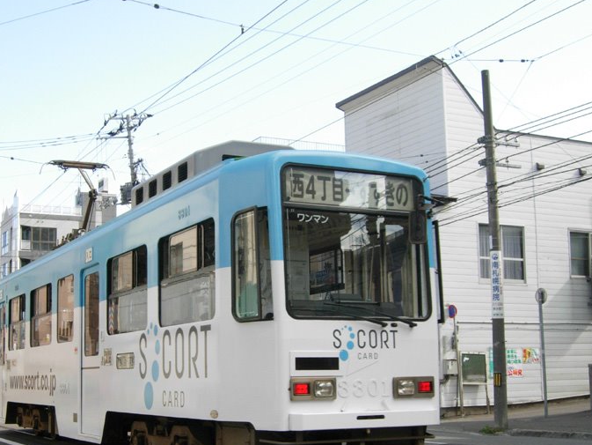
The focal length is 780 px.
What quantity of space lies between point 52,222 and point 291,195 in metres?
71.8

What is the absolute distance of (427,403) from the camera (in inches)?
320

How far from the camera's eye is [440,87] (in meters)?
23.9

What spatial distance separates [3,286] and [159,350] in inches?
372

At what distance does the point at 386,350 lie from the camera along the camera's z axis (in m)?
7.93

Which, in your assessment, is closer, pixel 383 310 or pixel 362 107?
pixel 383 310

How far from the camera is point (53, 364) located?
1317 centimetres

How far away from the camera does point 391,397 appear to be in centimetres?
790

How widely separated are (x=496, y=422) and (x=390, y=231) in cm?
1081

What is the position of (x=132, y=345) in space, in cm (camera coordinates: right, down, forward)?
(-210, 158, 988)

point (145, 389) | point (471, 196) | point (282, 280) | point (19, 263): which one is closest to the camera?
point (282, 280)

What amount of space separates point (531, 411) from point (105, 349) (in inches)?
620

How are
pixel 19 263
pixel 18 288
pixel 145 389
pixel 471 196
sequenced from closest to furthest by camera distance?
pixel 145 389 → pixel 18 288 → pixel 471 196 → pixel 19 263

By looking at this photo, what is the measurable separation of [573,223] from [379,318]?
2010 centimetres

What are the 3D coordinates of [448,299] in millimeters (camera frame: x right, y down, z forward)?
(4460, 2258, 23249)

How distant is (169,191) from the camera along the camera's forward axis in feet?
31.2

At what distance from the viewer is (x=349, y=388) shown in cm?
762

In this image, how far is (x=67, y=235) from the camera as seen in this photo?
50.0 ft

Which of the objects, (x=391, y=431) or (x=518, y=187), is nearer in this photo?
(x=391, y=431)

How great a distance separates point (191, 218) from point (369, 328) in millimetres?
2382

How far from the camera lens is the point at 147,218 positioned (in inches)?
391

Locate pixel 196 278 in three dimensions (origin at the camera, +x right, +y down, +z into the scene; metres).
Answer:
(-1.10, 0.61, 8.57)

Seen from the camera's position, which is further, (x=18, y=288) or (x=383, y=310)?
(x=18, y=288)
